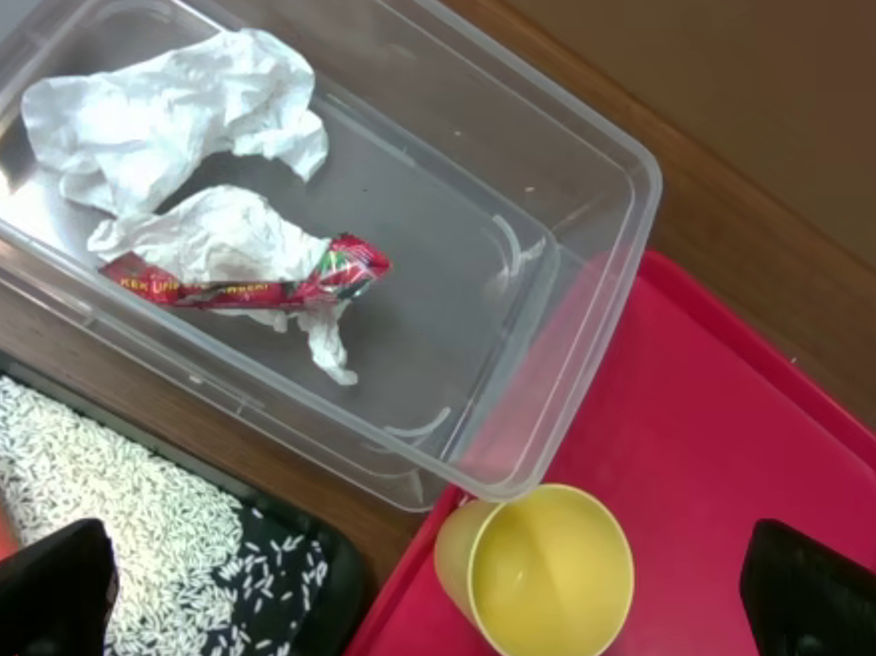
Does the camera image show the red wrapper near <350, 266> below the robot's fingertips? No.
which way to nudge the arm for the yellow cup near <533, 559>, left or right Right for the yellow cup near <533, 559>.
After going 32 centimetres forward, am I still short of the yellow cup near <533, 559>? No.
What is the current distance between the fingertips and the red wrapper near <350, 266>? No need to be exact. Distance is 22 centimetres.
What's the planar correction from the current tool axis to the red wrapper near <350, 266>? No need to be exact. It's 4 centimetres left and 4 centimetres down in the gripper's frame.
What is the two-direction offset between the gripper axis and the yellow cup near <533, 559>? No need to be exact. Aligning the claw with the yellow cup near <533, 559> in the gripper's own frame takes 5 centimetres right and 18 centimetres down.
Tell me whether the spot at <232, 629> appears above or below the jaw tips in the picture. The spot at <232, 629> appears below the jaw tips in the picture.
